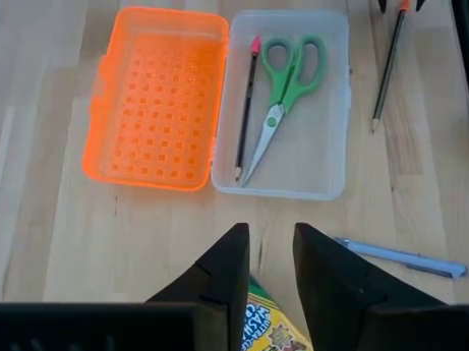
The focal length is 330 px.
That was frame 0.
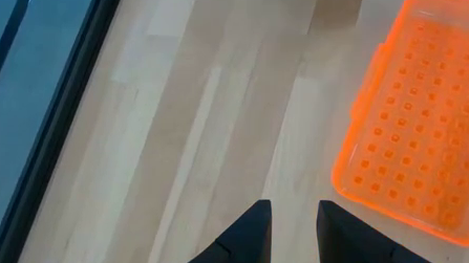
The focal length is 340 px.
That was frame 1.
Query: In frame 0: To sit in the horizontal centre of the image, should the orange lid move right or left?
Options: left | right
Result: right
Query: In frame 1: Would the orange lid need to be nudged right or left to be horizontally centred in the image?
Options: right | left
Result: left
